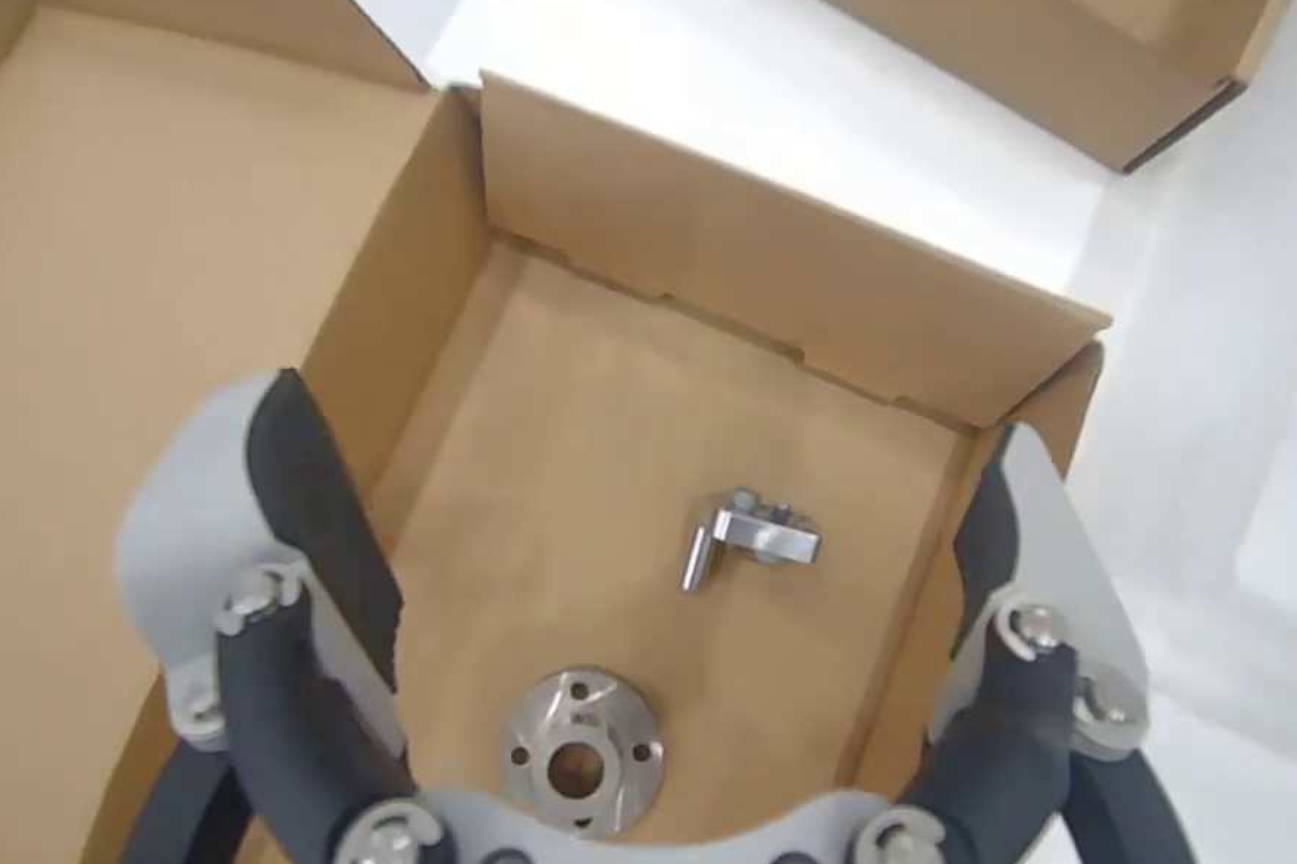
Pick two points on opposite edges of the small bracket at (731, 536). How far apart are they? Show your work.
Real size ≈ 4.2 cm
Edge pixels: (690, 547), (805, 519)
Apparent size = √((805 − 690)² + (547 − 519)²) = 118 px
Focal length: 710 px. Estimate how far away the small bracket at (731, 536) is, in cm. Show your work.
Distance = focal length × real size ÷ apparent size = 710 × 4.2 ÷ 118 = 25.3 cm
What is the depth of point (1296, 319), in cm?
26.8
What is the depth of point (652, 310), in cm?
27.1
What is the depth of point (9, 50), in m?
0.257
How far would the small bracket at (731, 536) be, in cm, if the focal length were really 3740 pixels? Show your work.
Distance = focal length × real size ÷ apparent size = 3740 × 4.2 ÷ 118 = 133.1 cm
